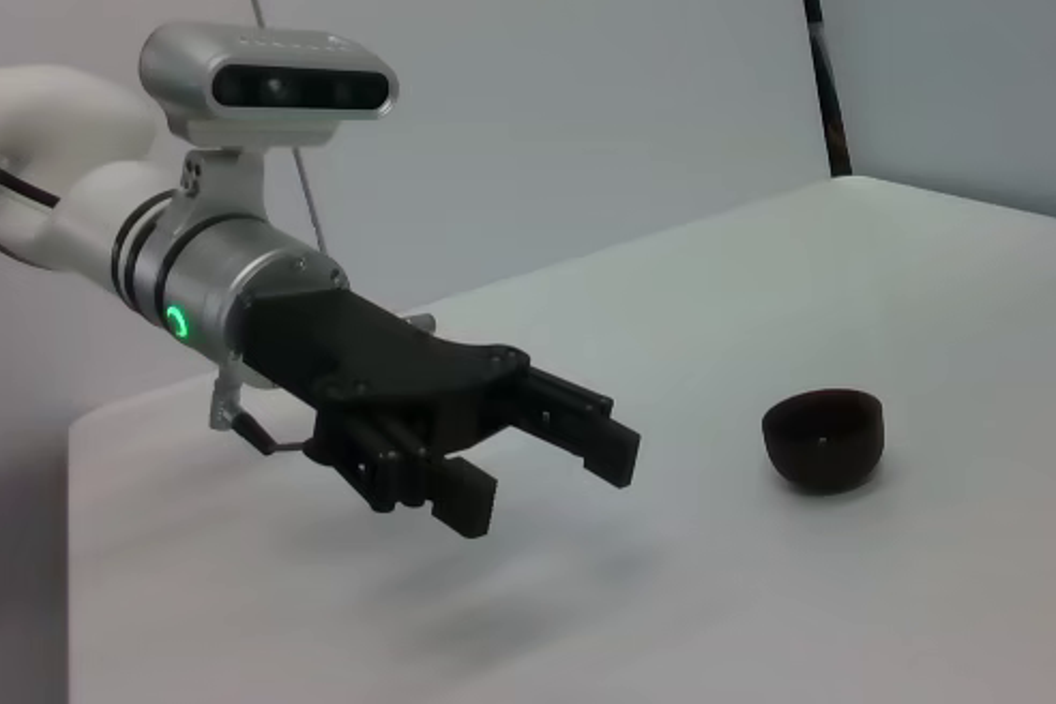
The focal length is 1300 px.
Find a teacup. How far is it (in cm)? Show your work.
Position in the image: (825, 436)
Opposite edges: (765, 442), (883, 442)
Size in the image = 883 - 765 = 118 px
True size ≈ 4.8 cm
Depth = focal length * true size / size in the image = 1300 * 4.8 / 118 = 52.9 cm
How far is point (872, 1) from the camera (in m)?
0.963
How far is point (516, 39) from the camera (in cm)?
91.5
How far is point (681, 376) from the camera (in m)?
0.696
